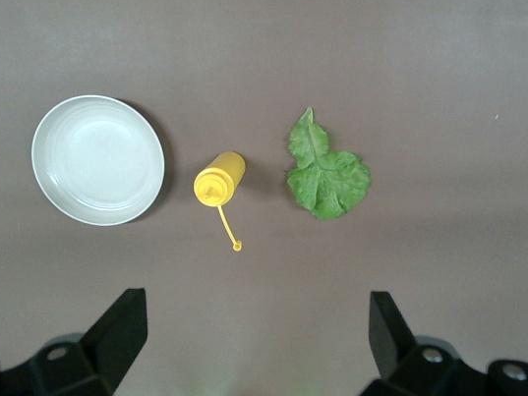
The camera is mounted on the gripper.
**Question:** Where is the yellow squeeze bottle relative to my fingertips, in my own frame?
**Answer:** 6.5 centimeters left; 0.4 centimeters up; 27.6 centimeters forward

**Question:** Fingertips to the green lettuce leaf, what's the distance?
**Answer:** 41.9 centimeters

